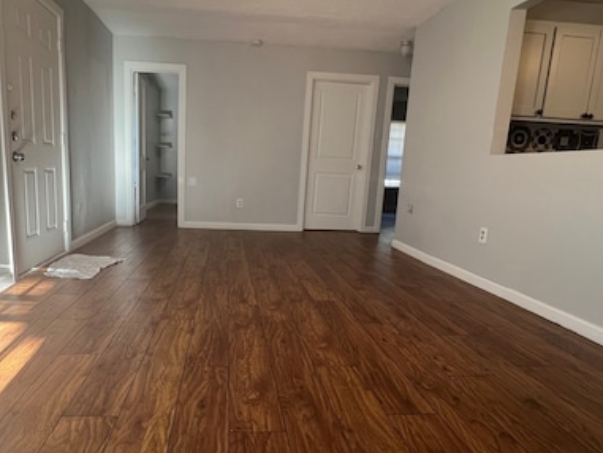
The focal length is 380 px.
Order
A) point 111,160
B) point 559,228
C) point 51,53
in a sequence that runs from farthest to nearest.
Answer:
point 111,160, point 51,53, point 559,228

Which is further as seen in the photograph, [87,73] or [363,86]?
[363,86]

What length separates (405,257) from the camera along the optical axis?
13.2 ft

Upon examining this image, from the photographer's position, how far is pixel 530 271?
2653 millimetres

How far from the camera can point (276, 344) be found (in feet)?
5.96

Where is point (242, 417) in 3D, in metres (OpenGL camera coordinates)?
(-0.21, -0.64, -1.25)

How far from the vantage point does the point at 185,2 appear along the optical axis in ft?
11.9

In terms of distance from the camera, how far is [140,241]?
157 inches

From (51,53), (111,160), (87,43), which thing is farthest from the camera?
(111,160)

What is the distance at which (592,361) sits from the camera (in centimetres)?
195

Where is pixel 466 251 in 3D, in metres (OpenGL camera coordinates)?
(1.29, -0.21, -3.26)

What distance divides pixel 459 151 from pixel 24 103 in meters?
3.34

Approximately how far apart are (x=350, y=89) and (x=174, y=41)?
230 centimetres

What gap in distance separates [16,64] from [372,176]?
13.6 ft

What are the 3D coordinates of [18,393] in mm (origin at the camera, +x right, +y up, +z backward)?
(-1021, -600, -1239)

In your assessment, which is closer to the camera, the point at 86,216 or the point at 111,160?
the point at 86,216

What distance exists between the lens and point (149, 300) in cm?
226

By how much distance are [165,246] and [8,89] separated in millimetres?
1931

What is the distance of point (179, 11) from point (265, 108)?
151 cm

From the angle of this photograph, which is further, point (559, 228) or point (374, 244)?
point (374, 244)

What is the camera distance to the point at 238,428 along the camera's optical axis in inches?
46.9

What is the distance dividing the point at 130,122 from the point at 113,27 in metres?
1.06

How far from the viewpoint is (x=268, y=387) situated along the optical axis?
1447 millimetres
